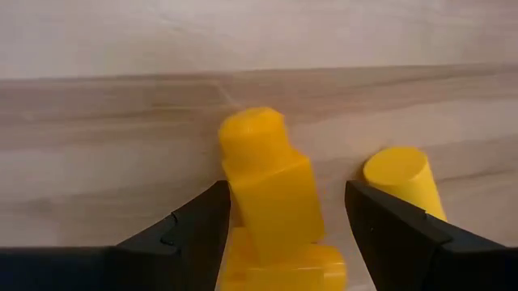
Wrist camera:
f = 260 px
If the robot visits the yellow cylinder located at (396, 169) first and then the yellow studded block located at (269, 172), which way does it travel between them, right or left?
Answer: Left
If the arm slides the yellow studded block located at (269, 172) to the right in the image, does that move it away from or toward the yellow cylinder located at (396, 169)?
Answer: Toward
